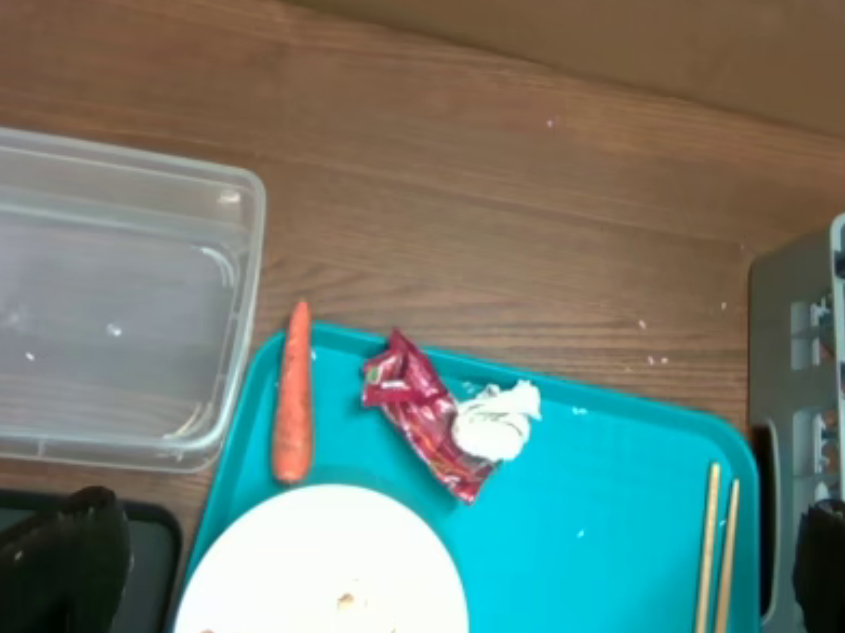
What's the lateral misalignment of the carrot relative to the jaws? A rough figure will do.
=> 118 mm to the left
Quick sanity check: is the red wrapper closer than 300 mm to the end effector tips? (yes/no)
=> no
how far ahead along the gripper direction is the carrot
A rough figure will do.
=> 309 mm
